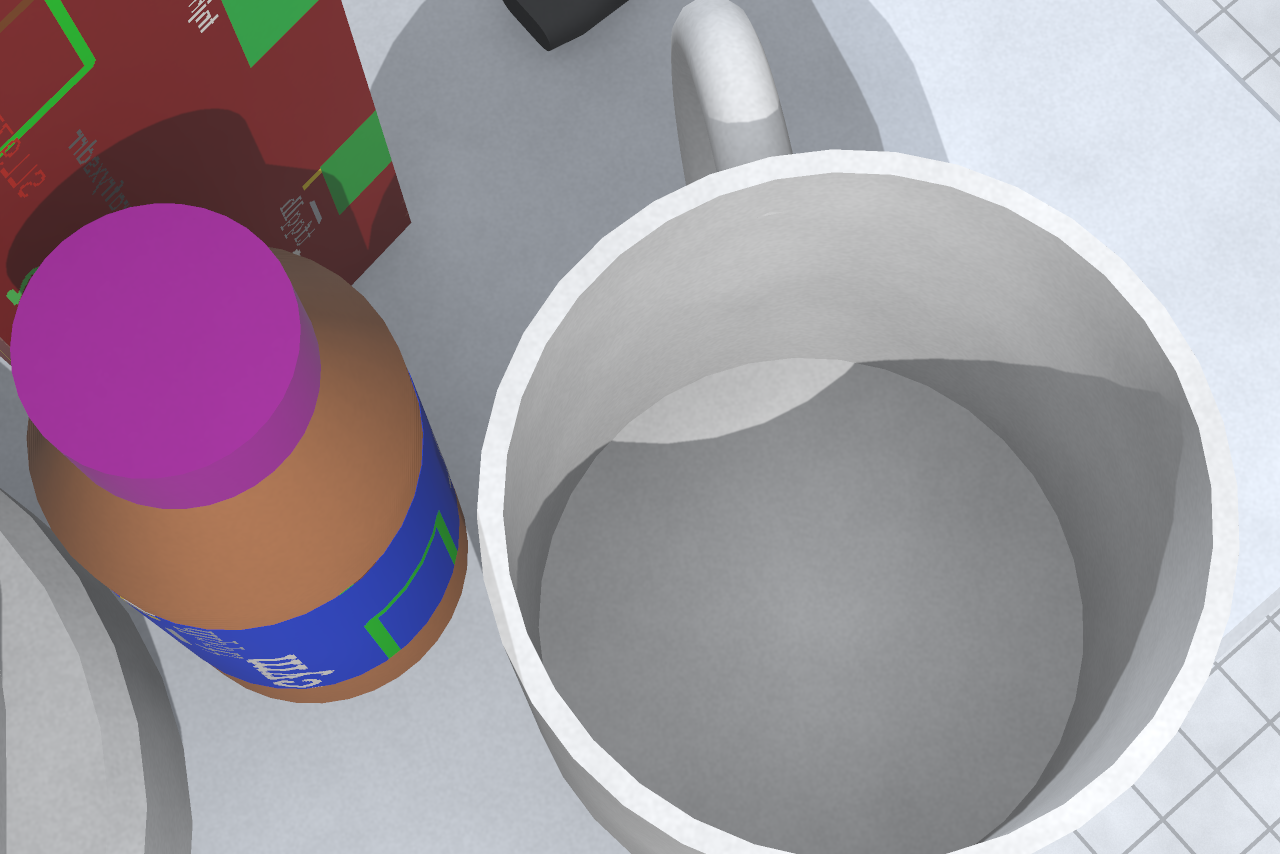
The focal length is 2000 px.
The distance from the camera to the bottle at (238, 452) is 20.4 centimetres.
Measured point to point, the mug at (850, 501) and the bottle at (238, 452) are 12.3 centimetres apart.
Seen from the camera, the point at (185, 717) lies at a depth of 29.9 centimetres.
Between the point at (864, 202) and the mug at (850, 501), the more distant from the lens is the mug at (850, 501).
The estimated distance from the point at (567, 109) to the point at (1199, 346) is 10.8 centimetres.
